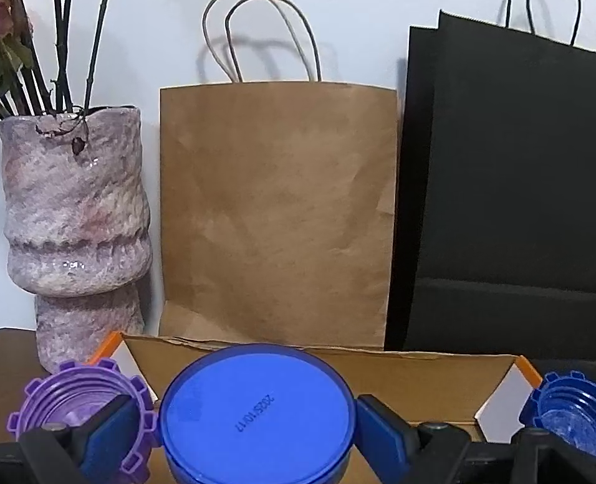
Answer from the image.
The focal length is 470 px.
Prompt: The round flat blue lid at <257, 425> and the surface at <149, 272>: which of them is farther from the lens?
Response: The surface at <149, 272>

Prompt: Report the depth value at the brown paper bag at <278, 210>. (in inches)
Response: About 14.7 inches

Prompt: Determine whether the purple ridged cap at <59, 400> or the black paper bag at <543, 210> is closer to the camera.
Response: The purple ridged cap

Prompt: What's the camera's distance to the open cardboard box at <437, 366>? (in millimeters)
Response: About 341 millimeters

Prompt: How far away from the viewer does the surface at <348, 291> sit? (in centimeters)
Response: About 37.7 centimeters

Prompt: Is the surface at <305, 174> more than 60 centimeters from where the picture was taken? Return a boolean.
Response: False

